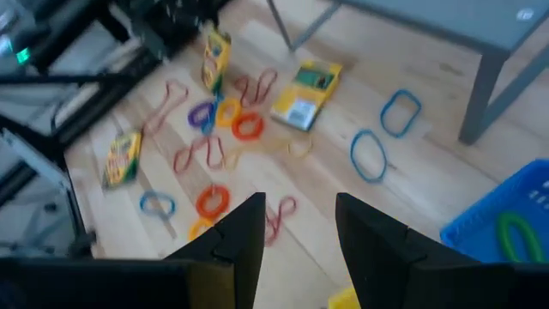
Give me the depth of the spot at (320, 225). 0.343 m.
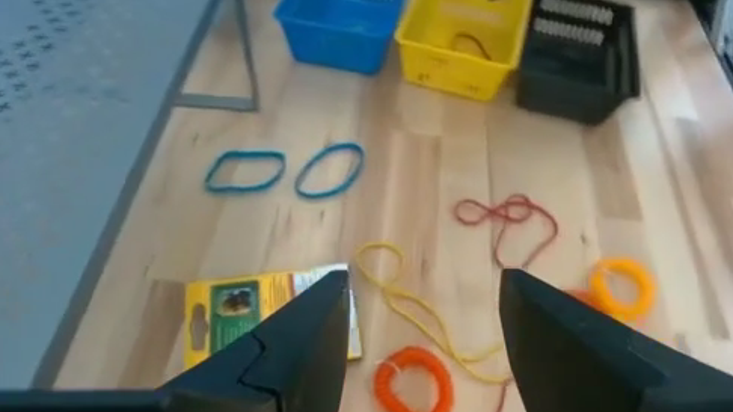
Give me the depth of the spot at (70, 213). 0.212 m.
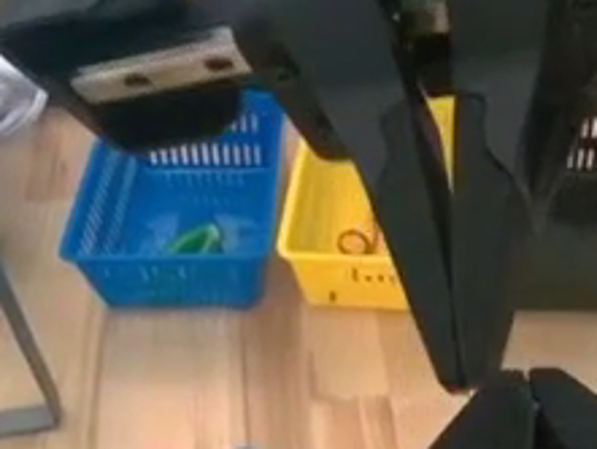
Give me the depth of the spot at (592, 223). 0.570 m.
